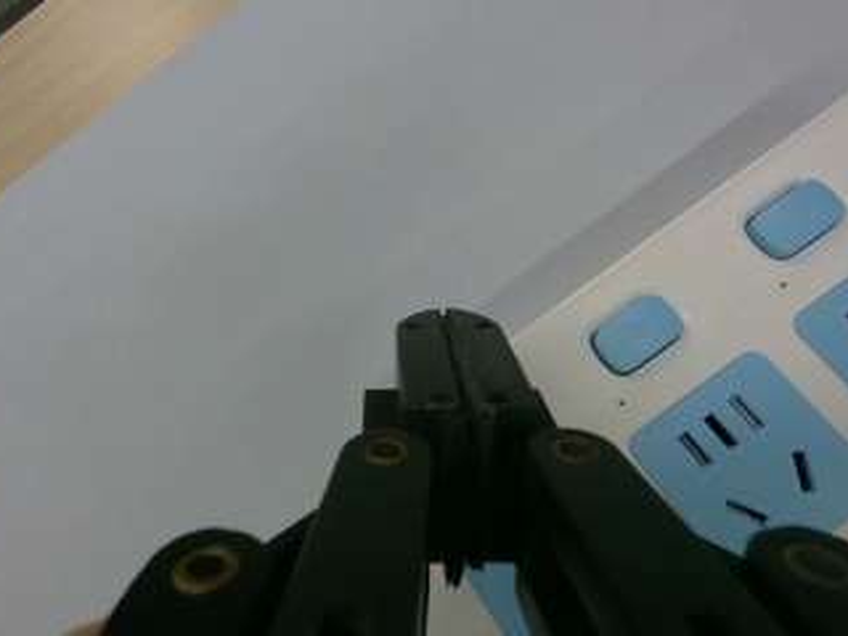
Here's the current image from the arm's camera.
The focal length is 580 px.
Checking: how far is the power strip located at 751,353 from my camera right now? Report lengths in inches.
4.7in.
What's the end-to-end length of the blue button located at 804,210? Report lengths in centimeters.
1.9cm.
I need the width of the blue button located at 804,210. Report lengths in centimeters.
1.2cm.
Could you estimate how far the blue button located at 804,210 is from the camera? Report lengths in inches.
4.8in.
